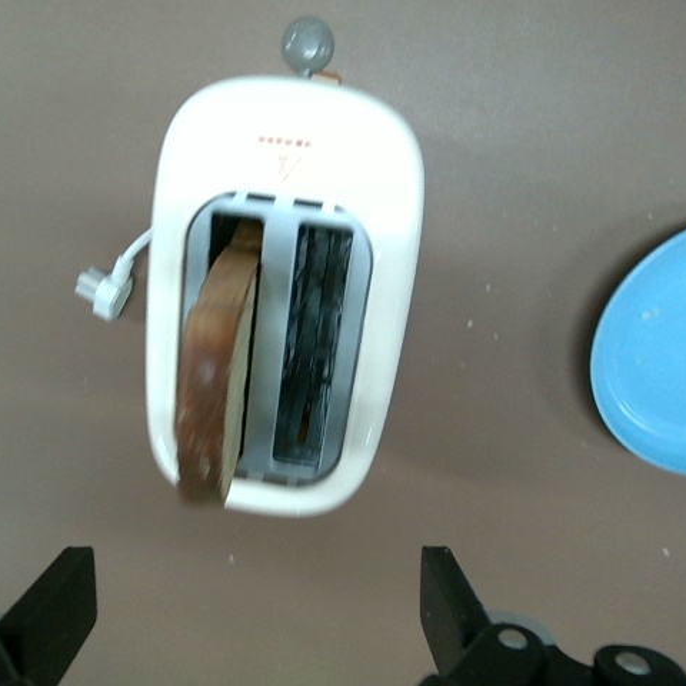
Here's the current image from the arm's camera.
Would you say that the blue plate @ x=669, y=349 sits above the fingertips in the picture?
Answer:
yes
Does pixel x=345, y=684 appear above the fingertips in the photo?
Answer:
no
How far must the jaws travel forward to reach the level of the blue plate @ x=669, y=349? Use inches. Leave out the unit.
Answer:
9.7
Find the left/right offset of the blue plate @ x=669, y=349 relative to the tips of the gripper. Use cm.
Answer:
28.7 to the right
